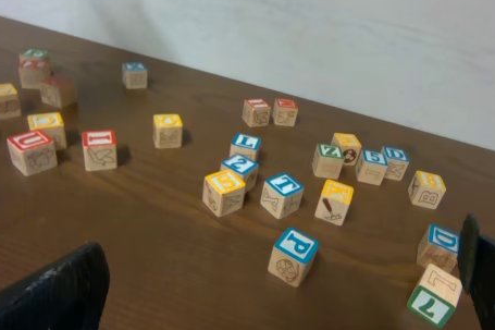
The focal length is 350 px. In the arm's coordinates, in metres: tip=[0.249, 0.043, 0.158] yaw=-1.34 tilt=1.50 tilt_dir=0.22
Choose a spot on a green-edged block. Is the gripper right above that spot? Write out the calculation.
Green-edged block: at (427, 304)
Where the gripper would land: below the picture
Offset right in the picture ≈ 0.147 m
Offset up in the picture ≈ 0.122 m
Picture right, in the arm's axes = (cos(yaw), sin(yaw)) = (cos(-1.34), sin(-1.34)) = (0.229, -0.973)
Picture up, in the arm's axes = (-sin(yaw), cos(yaw)) = (0.973, 0.229)
Move = offset right * picture right + offset up * picture up = 0.147 * (0.229, -0.973) + 0.122 * (0.973, 0.229) = (0.152, -0.115) m
New position = tip + move = (0.249, 0.043) + (0.152, -0.115) = (0.401, -0.072) m
Distance to move = sqrt(0.152^2 + (-0.115)^2) = 0.191 m
Lined up (within 0.02 m)? 0.191 >= 0.02, so no
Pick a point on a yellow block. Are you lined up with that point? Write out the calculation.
Yellow block: at (337, 192)
Where the gripper would land: below the picture
Offset right in the picture ≈ 0.081 m
Offset up in the picture ≈ 0.227 m
Picture right, in the arm's axes = (cos(yaw), sin(yaw)) = (cos(-1.34), sin(-1.34)) = (0.229, -0.973)
Picture up, in the arm's axes = (-sin(yaw), cos(yaw)) = (0.973, 0.229)
Move = offset right * picture right + offset up * picture up = 0.081 * (0.229, -0.973) + 0.227 * (0.973, 0.229) = (0.239, -0.027) m
New position = tip + move = (0.249, 0.043) + (0.239, -0.027) = (0.488, 0.016) m
Distance to move = sqrt(0.239^2 + (-0.027)^2) = 0.241 m
Lined up (within 0.02 m)? 0.241 >= 0.02, so no
